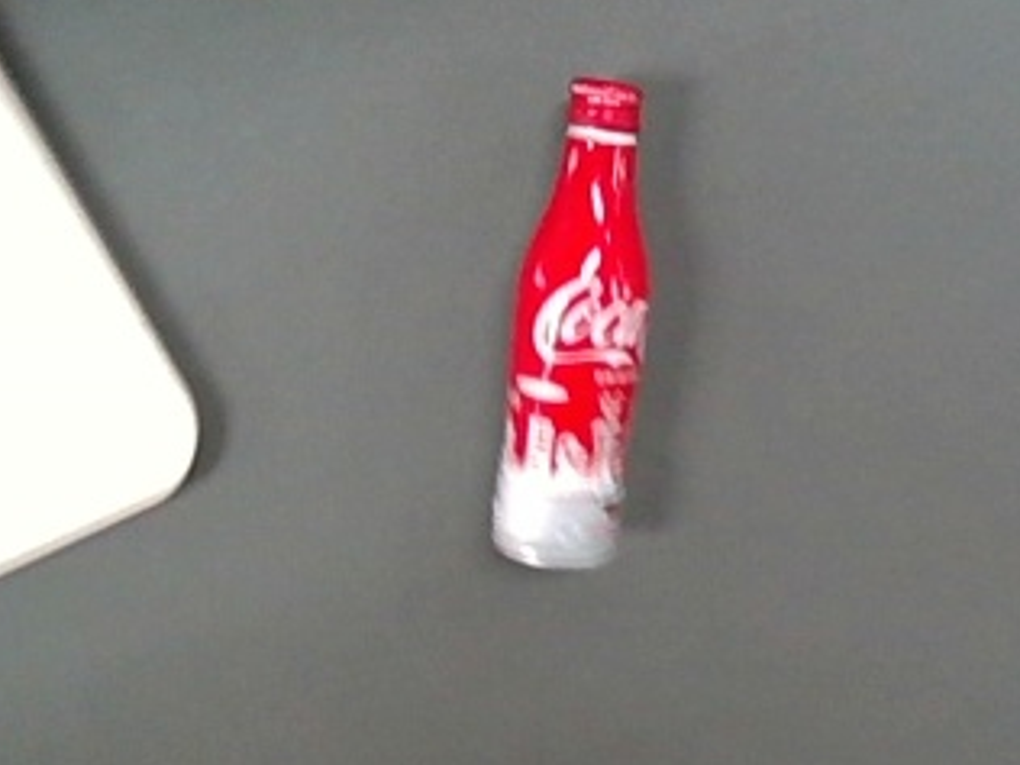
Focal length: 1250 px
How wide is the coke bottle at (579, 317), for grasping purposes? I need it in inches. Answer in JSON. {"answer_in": 1.9}
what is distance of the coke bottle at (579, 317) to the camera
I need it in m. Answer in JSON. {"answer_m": 0.464}
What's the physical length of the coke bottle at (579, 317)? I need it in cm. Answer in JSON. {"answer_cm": 18.3}
